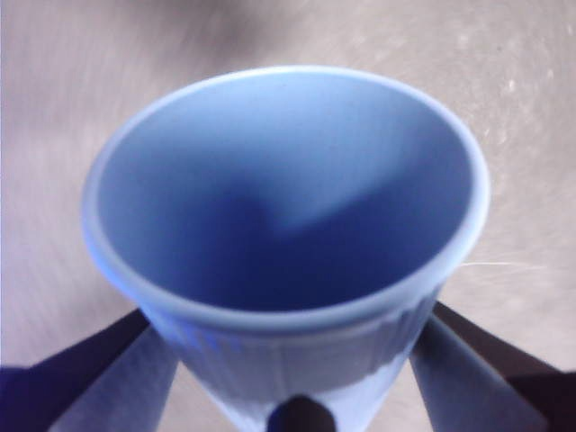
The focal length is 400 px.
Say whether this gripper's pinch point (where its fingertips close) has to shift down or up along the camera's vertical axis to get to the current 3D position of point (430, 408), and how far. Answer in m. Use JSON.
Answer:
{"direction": "down", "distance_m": 0.026}

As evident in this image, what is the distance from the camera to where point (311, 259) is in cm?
14.0

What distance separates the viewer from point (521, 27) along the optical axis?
0.404 metres

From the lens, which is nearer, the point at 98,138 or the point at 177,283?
the point at 177,283

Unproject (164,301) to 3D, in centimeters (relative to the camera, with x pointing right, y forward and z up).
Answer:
(-1.9, 6.0, -1.3)

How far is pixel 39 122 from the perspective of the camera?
0.167 meters

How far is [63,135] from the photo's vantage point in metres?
0.173

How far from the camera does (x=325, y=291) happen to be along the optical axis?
0.146 metres

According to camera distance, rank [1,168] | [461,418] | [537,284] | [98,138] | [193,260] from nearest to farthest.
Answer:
[461,418]
[193,260]
[1,168]
[98,138]
[537,284]

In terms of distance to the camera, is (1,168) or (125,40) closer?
(1,168)

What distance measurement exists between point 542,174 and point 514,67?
12.7 centimetres

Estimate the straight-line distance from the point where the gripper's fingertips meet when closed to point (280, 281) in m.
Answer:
0.013

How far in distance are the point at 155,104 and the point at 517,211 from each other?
1.383ft

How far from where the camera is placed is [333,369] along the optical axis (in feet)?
0.224

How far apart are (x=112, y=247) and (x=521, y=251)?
459mm

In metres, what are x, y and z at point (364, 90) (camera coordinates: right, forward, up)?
(0.017, 0.101, 0.031)

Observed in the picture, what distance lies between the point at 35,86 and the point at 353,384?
169 mm

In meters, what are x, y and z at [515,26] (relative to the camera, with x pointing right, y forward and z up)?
(0.214, 0.395, 0.183)

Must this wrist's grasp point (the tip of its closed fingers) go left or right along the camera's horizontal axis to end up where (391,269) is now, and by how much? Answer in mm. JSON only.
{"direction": "right", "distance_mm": 28}

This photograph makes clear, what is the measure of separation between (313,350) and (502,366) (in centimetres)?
4.7

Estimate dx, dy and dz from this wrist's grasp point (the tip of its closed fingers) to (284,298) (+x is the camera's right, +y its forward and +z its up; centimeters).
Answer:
(-0.4, 1.6, -0.5)

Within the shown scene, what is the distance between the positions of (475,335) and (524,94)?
40.0cm

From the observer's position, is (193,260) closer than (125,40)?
Yes

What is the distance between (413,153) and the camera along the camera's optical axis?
0.318 ft

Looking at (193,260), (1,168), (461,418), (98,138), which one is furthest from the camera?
(98,138)

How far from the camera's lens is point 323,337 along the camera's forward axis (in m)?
0.057

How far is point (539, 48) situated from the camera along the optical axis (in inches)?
16.88
